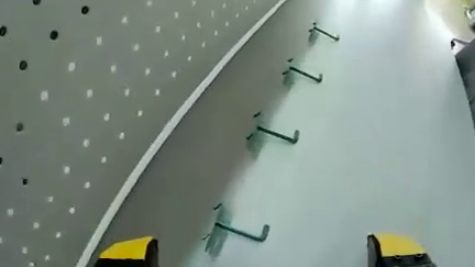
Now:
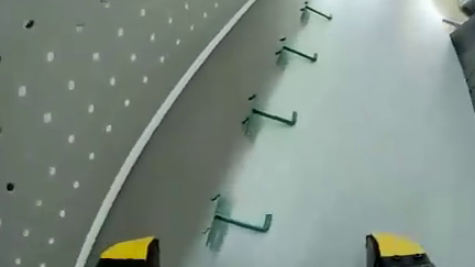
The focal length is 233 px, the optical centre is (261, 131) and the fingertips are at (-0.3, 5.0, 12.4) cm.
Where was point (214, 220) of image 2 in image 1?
[215, 227]
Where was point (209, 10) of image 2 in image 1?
[220, 29]
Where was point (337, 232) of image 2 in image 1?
[333, 243]
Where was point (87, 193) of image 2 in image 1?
[97, 195]
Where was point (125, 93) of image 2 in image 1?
[139, 104]
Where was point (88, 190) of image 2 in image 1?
[98, 192]
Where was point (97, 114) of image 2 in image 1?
[111, 122]
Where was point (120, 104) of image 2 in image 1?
[133, 114]
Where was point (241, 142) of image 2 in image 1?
[243, 159]
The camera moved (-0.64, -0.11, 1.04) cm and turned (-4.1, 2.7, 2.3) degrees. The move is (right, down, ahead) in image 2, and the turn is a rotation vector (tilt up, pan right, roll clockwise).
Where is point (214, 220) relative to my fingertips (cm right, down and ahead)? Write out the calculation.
Same point in image 1: (215, 227)
Lens distortion: small
With the camera's turn undone = (215, 227) rotated by (4.1, -2.7, -2.3) degrees = (208, 211)
Shift in y = 211 − 220 = -9 px, too small to triangulate
Depth by eye ≈ 16.4 cm
Right of the camera ≈ -3.5 cm
Down from the camera ≈ 6.7 cm
From the fingertips = (right, down, depth) − fingertips = (-3.5, 6.7, 16.4) − (-0.3, 5.0, 12.4) = (-3.2, 1.7, 4.0) cm
Would closing now pinch that exact spot? no
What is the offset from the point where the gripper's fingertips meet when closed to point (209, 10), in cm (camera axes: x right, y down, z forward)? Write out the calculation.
Same point in image 1: (220, 29)
Lens distortion: too large to triangulate
Depth by eye ≈ 23.2 cm
Right of the camera ≈ -5.8 cm
Down from the camera ≈ -13.6 cm
From the fingertips = (right, down, depth) − fingertips = (-5.8, -13.6, 23.2) − (-0.3, 5.0, 12.4) = (-5.5, -18.6, 10.8) cm
Would closing now pinch that exact spot? no
